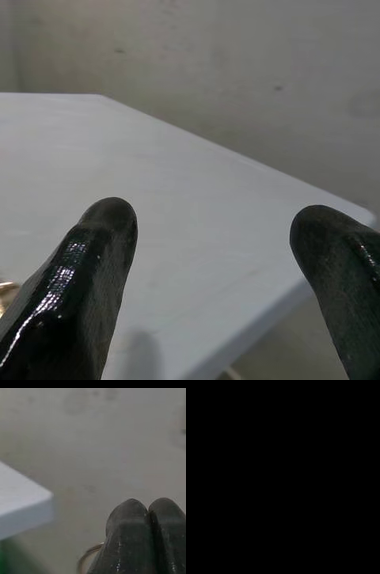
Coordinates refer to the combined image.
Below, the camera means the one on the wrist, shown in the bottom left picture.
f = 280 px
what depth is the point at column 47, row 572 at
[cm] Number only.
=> 84.7
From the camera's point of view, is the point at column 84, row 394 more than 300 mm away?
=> yes
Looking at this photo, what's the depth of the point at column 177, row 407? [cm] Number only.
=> 37.4
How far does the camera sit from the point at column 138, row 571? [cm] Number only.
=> 6.0
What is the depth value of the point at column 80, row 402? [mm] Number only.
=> 550
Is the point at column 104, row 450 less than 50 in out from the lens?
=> yes
